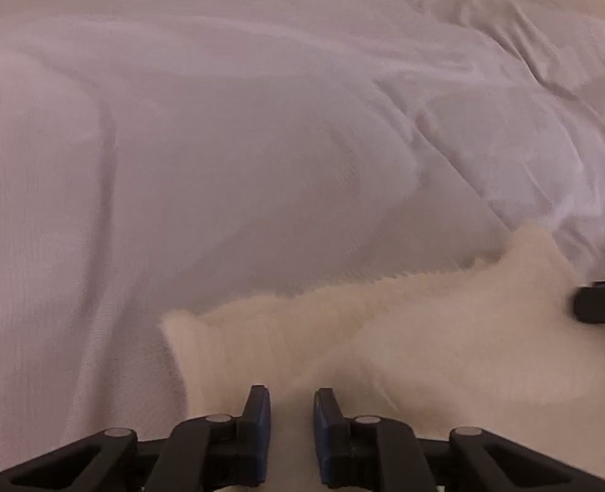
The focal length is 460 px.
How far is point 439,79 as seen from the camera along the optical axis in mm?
536

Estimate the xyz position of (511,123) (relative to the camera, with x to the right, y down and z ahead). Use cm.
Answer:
(23.5, -14.3, 47.3)

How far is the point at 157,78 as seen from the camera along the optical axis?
1.328ft

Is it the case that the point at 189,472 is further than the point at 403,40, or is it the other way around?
the point at 403,40

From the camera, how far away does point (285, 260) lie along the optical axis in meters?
0.26

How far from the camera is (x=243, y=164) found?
341 millimetres

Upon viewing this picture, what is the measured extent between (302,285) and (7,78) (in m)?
0.35

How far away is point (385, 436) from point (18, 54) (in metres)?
0.48

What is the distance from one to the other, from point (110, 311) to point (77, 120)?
196mm

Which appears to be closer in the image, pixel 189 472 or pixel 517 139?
pixel 189 472

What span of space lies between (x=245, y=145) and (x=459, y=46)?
47.0 centimetres

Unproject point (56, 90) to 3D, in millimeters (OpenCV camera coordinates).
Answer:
(-215, -142, 351)

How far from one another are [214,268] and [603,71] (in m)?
0.70

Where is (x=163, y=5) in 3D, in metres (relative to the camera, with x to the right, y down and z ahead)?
(-0.215, -0.385, 0.635)

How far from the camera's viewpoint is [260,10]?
0.62 meters

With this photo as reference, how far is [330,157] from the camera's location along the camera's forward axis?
1.204ft

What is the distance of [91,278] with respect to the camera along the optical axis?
0.772 ft

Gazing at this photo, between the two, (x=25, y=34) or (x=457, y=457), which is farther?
(x=25, y=34)

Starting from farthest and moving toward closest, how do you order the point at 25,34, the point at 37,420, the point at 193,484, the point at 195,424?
the point at 25,34 → the point at 37,420 → the point at 195,424 → the point at 193,484

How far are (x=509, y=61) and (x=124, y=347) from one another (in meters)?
0.69

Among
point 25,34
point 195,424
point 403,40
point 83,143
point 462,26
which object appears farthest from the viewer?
point 462,26

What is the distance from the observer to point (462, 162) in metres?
0.40

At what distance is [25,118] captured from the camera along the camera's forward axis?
0.32m
